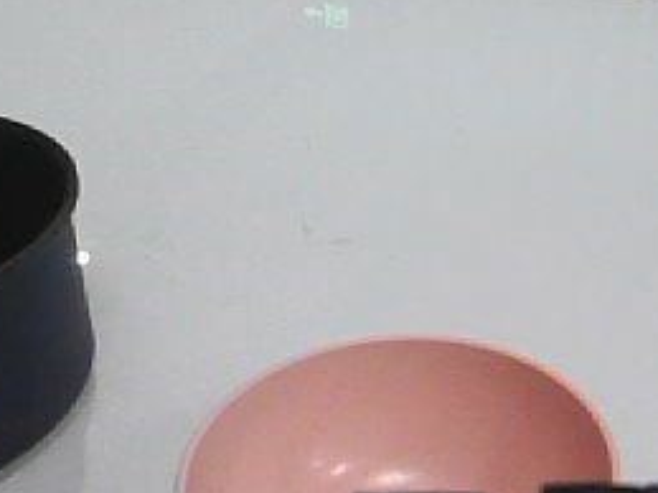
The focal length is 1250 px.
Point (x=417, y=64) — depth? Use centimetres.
79.9 centimetres

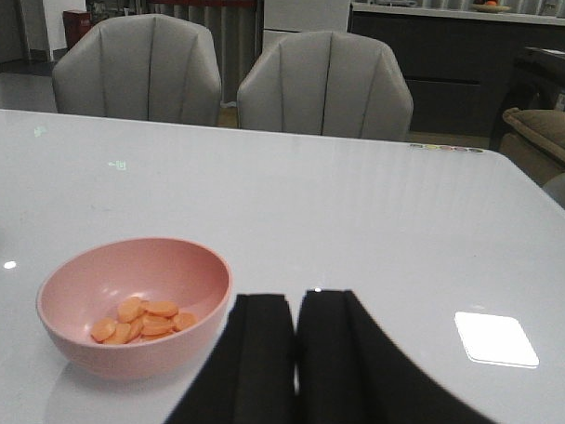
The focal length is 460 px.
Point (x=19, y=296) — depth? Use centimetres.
41.0 centimetres

